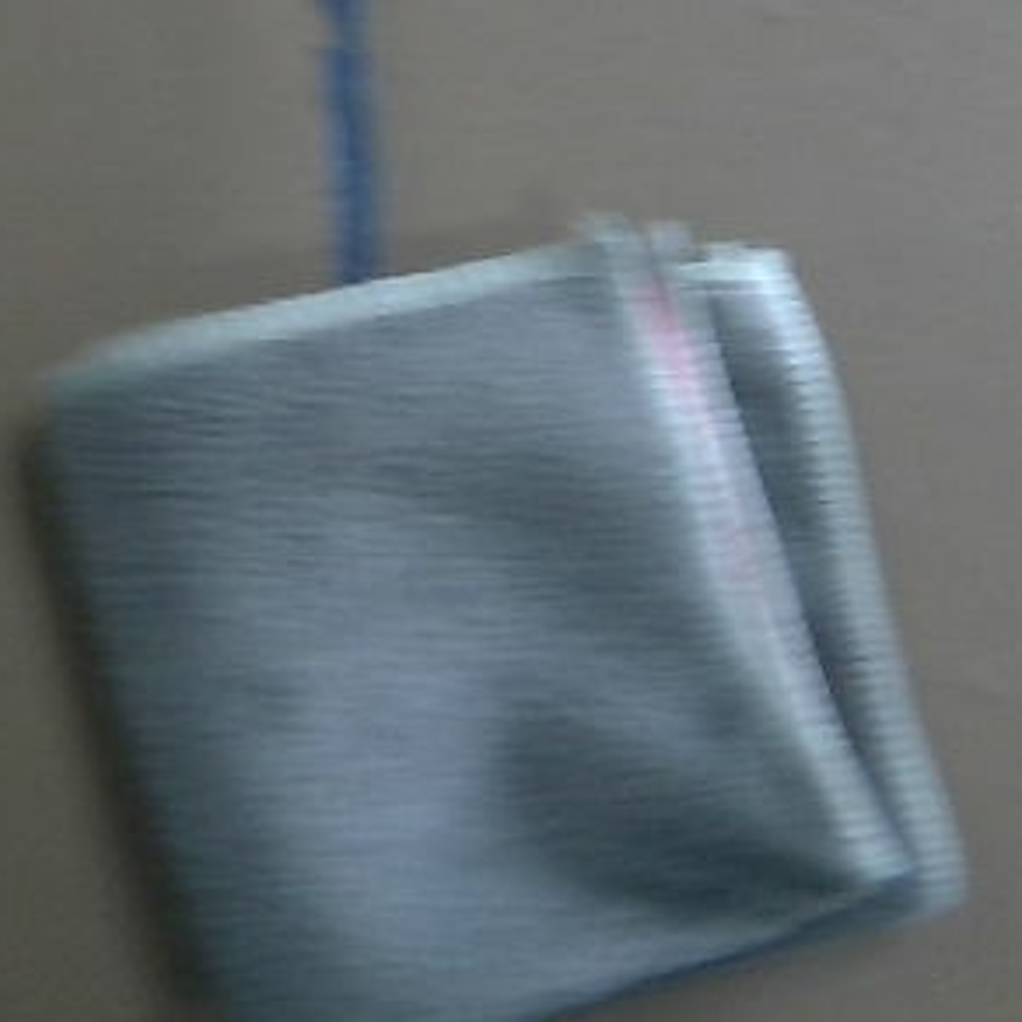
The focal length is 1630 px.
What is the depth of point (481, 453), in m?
0.285
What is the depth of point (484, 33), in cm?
29.6
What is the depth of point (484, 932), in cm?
27.6
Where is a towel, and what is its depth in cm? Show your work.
Pixel: (474, 568)
Edge pixels: (132, 758), (871, 541)
Size in pixels = √((871 − 132)² + (758 − 541)²) = 770 px
Physical size ≈ 13.6 cm
Distance from the camera = focal length × physical size ÷ size in pixels = 1630 × 13.6 ÷ 770 = 28.8 cm
